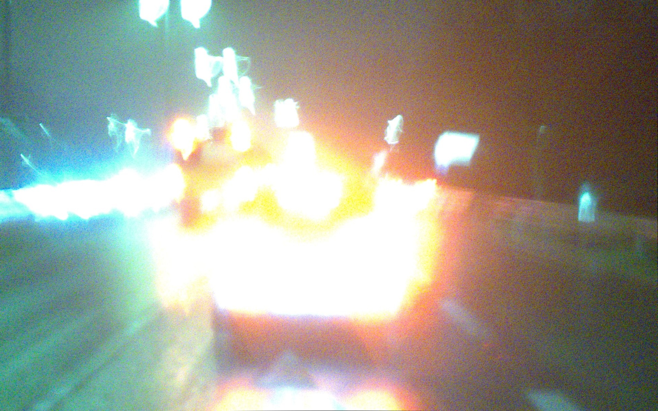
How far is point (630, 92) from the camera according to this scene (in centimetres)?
3353

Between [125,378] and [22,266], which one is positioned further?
[22,266]

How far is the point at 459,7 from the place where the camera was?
35535 mm

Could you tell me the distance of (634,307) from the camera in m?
13.9

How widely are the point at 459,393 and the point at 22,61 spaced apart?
69.1 feet

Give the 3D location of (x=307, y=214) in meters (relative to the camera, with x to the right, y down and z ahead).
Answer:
(-0.16, 0.11, 9.83)

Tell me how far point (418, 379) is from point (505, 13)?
82.0 ft

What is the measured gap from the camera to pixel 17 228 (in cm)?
2580

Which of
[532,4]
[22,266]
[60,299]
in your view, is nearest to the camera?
[60,299]

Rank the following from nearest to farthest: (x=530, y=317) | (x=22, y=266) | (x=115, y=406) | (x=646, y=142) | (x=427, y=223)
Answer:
(x=115, y=406) < (x=530, y=317) < (x=22, y=266) < (x=646, y=142) < (x=427, y=223)

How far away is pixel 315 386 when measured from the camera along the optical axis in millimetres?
8631

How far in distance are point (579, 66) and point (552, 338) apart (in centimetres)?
2363

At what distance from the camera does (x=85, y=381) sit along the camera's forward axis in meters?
8.64

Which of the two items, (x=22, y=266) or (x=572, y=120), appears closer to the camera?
(x=22, y=266)

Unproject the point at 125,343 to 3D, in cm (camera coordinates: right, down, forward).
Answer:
(-182, 128, 1062)

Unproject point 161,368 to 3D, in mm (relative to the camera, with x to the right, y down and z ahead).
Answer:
(-1316, 1318, 9355)

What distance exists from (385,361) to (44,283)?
7.69 metres

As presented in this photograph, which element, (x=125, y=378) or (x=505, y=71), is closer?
(x=125, y=378)

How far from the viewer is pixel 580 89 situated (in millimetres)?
34431

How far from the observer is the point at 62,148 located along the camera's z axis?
1084 inches

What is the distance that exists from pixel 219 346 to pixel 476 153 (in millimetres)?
45574

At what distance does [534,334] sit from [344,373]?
2.91m

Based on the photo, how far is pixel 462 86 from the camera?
54312 millimetres
